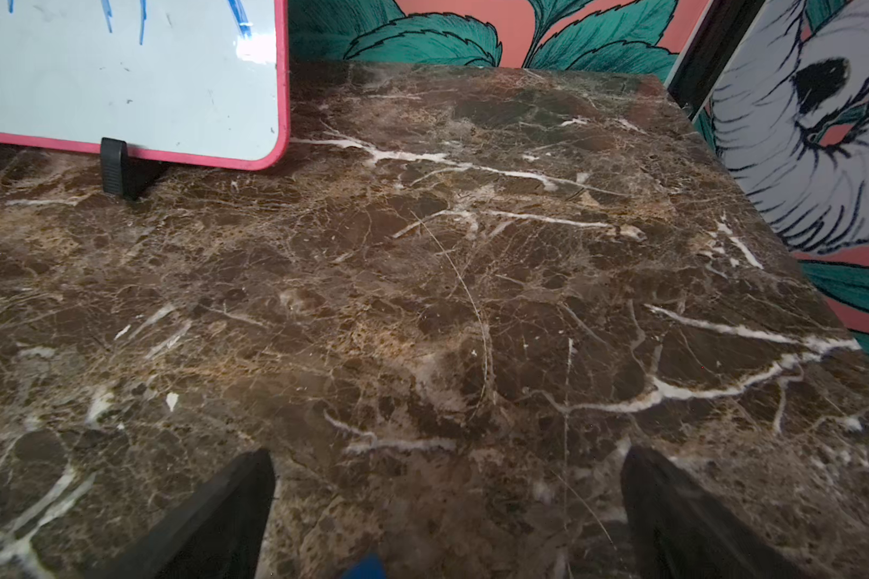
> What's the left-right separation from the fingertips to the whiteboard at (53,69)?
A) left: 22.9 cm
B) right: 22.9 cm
A
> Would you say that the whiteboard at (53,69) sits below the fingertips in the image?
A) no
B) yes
A
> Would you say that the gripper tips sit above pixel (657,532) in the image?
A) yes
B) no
A
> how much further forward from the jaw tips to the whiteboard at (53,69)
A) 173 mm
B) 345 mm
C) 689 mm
A
